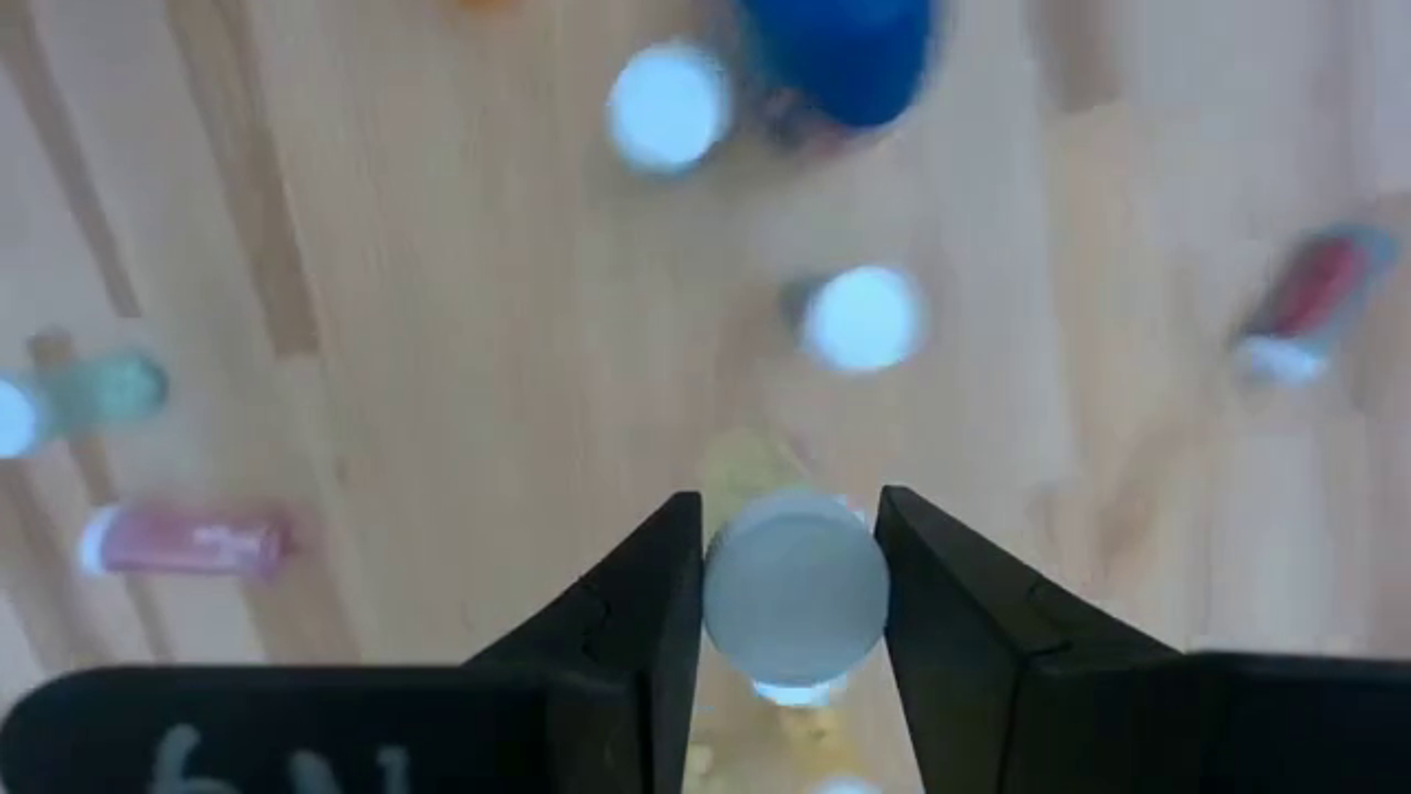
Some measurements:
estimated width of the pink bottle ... 2.4 centimetres
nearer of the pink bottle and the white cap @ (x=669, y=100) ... The white cap
